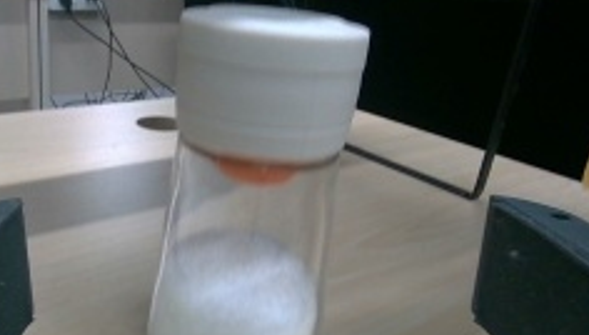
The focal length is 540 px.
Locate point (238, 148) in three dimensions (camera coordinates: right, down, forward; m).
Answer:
(-0.018, -0.006, 0.166)

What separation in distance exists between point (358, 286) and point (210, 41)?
19.5 cm

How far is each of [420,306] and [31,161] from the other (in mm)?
308

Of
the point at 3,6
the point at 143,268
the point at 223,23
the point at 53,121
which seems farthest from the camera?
the point at 3,6

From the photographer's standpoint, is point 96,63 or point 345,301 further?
point 96,63

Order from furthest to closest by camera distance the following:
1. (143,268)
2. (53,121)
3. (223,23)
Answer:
(53,121), (143,268), (223,23)

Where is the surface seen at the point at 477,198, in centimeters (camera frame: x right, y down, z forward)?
(15.1, 2.7, 48.3)

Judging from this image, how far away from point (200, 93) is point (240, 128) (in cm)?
1.7

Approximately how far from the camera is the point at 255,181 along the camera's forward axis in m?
0.172

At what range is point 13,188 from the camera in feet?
1.180

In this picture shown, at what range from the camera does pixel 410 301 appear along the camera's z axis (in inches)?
12.13

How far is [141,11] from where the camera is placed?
1.453 m

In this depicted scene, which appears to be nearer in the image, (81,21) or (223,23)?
(223,23)

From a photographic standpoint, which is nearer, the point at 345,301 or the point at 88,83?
the point at 345,301

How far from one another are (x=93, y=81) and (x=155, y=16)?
254mm

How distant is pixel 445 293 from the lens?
323 millimetres

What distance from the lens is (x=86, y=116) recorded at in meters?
0.551

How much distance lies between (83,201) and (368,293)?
19.7 cm

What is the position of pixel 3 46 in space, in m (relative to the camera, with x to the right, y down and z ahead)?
(-0.694, -0.293, 1.214)

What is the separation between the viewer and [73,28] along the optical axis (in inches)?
52.72

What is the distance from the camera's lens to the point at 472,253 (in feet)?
1.246

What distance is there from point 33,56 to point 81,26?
153mm

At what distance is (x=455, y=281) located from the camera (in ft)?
1.115
